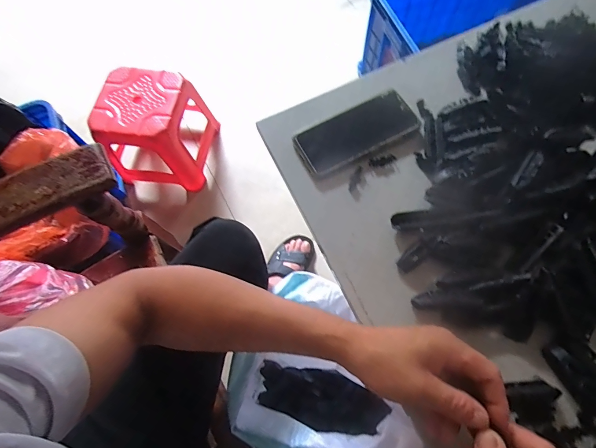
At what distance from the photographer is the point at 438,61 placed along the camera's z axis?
1.628ft

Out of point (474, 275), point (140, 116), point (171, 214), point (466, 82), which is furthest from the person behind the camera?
point (171, 214)

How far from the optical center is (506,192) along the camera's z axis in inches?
15.58

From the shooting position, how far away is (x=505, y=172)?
406 millimetres

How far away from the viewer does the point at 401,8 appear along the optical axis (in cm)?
99.3

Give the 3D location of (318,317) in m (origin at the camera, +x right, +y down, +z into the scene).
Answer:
(0.019, 0.088, 0.318)

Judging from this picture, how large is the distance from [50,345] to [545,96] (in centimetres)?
61.3

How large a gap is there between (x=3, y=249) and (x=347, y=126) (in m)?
0.674

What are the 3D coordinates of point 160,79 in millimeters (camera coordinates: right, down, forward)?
(-368, -388, 900)

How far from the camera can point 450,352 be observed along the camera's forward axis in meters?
0.287

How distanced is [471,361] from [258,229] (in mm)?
781

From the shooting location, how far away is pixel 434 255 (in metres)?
0.387

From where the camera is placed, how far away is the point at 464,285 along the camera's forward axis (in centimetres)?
36.8

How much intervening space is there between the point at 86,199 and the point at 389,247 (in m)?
0.458

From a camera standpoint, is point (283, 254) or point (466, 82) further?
point (283, 254)

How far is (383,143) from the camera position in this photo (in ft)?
1.471

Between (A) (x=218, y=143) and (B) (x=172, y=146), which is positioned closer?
(B) (x=172, y=146)

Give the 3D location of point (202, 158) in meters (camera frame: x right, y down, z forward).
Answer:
(-0.294, -0.201, 1.032)

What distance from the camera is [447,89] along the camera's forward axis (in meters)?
0.480

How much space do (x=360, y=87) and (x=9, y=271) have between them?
670 mm

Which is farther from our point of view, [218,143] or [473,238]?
[218,143]

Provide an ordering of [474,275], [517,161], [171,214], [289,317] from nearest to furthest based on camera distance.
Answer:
[289,317], [474,275], [517,161], [171,214]

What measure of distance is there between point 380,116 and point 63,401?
1.467 ft
